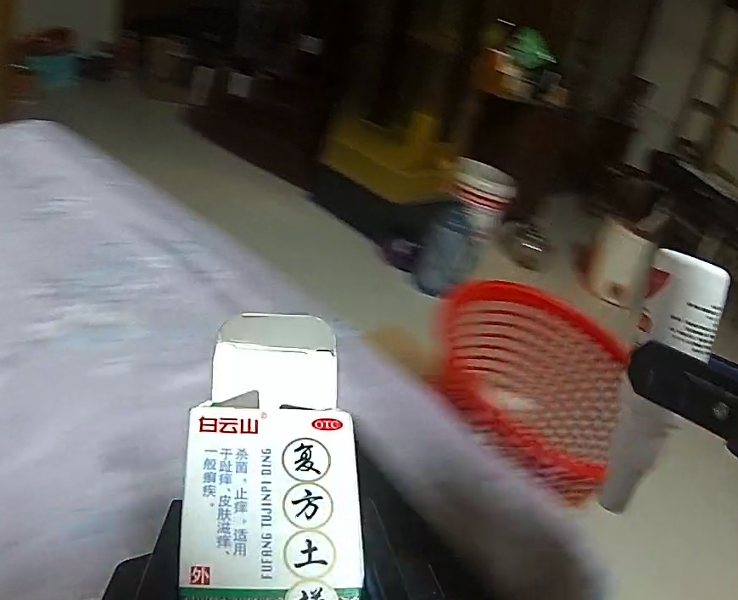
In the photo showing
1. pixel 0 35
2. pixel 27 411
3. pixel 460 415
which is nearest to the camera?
pixel 27 411

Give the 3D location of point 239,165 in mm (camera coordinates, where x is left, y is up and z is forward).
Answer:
(656, 722, 2643)

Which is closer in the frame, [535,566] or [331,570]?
[331,570]

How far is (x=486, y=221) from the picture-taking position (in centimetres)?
252.2

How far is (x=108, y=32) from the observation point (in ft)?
12.705

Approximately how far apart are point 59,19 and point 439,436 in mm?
4813

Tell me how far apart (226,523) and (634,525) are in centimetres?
164.6

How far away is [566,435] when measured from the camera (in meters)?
0.472

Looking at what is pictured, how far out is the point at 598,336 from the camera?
45.7cm

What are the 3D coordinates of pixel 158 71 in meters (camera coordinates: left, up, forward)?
(1.432, 1.719, 3.326)

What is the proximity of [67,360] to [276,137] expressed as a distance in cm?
260.6

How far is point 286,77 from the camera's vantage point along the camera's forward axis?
314.3cm

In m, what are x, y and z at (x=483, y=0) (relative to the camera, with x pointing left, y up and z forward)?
(-0.507, 1.218, 1.839)

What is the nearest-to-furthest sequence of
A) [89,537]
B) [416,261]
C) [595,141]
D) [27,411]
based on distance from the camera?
[89,537] → [27,411] → [416,261] → [595,141]

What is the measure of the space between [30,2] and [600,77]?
4820 millimetres

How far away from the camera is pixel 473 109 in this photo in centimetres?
221.3

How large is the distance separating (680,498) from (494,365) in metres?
1.542

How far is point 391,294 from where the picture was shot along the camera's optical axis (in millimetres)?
1964

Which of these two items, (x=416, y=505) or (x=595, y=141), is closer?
(x=416, y=505)

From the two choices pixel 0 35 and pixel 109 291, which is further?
pixel 0 35

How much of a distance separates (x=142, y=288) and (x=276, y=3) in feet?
10.448

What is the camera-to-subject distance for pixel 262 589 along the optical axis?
81mm

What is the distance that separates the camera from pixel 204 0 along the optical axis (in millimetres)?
2687
